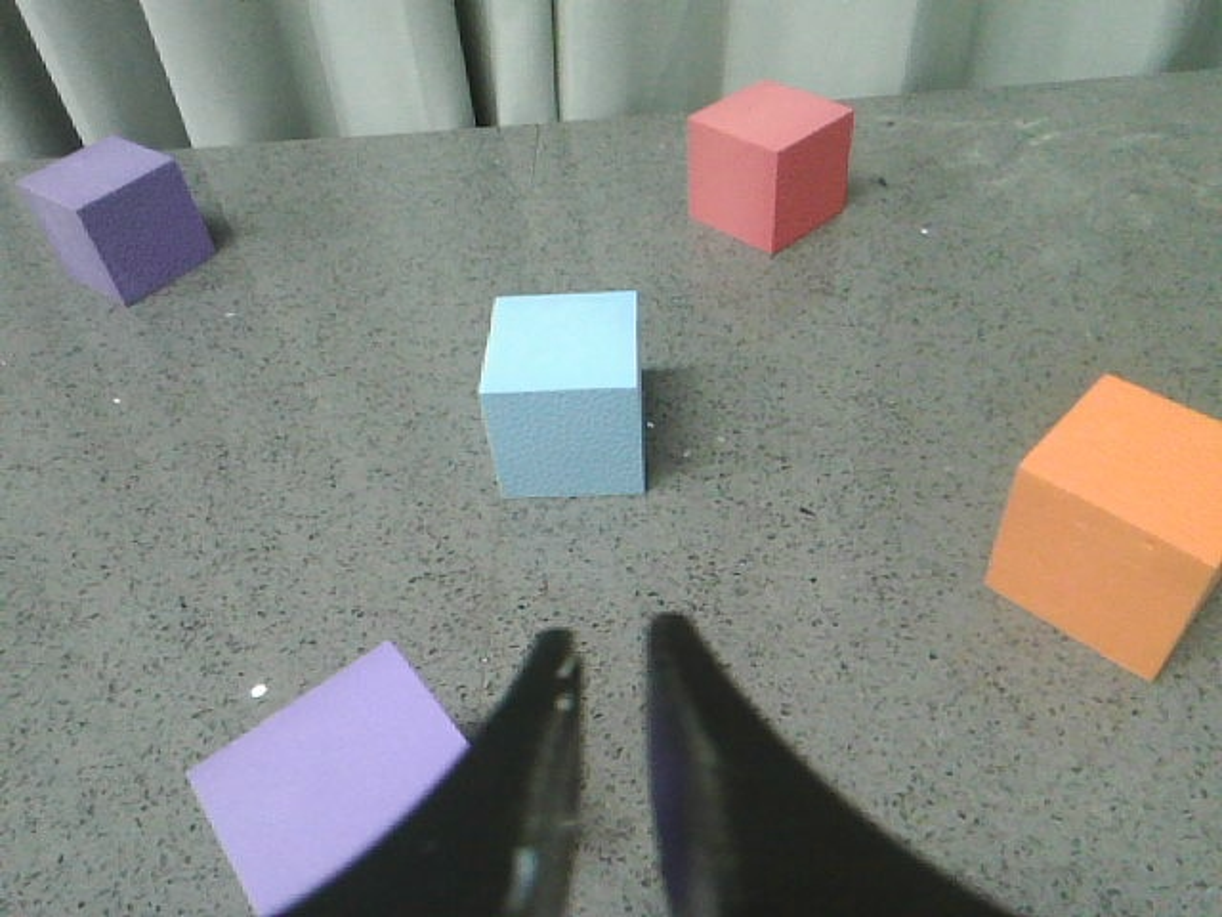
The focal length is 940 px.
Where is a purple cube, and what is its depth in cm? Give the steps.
Location: (121, 218)
Edges: (84, 149), (158, 287)
Apparent span = sqrt((158 - 84)**2 + (287 - 149)**2) = 157 px
Physical span ~ 8.2 cm
Depth = focal length * physical span / apparent span = 940 * 8.2 / 157 = 49.1 cm
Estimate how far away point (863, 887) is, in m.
0.062
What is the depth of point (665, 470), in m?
0.395
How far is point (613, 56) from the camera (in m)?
0.612
